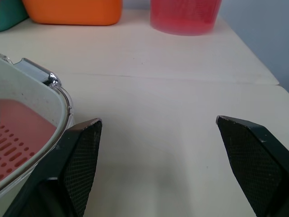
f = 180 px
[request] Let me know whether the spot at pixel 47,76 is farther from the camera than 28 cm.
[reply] no
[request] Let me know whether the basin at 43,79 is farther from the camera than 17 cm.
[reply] no
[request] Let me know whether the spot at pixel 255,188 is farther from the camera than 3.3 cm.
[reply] yes
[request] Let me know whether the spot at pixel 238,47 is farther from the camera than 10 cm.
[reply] yes
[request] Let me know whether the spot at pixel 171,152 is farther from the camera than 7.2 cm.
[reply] yes
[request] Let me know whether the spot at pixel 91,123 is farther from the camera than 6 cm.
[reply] yes
